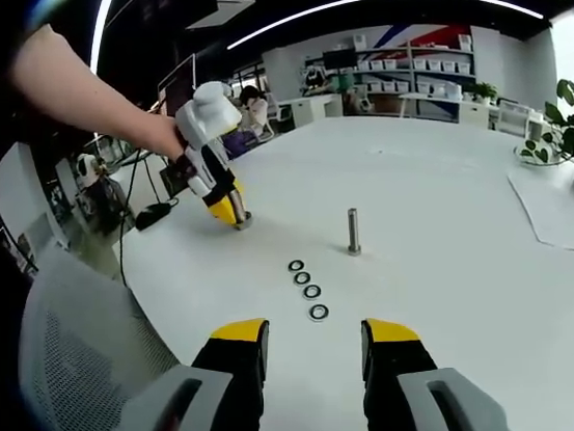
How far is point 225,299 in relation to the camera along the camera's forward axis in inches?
9.40

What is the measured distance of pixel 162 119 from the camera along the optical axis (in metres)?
0.257

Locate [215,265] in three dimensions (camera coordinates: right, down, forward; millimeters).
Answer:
(-103, 70, 296)

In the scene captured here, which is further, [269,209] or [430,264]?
[269,209]

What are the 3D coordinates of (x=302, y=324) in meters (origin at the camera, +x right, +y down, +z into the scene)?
(0.013, 0.104, 0.191)

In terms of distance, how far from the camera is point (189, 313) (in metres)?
0.230

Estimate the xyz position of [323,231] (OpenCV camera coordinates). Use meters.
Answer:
(0.051, 0.022, 0.305)

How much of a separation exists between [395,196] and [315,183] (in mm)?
167

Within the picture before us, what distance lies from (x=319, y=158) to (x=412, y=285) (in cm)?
44.0

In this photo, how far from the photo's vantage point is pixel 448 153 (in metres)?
0.448

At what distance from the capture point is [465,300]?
151 mm

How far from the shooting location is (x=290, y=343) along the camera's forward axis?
6.94 inches

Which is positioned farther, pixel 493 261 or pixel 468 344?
pixel 493 261

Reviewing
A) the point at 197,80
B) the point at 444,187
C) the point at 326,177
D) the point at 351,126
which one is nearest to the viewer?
the point at 444,187

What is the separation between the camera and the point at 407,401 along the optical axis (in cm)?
3.8

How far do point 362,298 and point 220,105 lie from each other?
0.275m

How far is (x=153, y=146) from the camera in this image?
0.837ft

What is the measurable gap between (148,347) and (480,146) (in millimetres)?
903

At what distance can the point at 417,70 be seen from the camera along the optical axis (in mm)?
3275

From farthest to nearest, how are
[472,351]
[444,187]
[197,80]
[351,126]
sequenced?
[351,126], [197,80], [444,187], [472,351]

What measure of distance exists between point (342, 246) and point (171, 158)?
0.852ft

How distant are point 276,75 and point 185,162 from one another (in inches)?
239.82

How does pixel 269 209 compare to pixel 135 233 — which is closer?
pixel 269 209
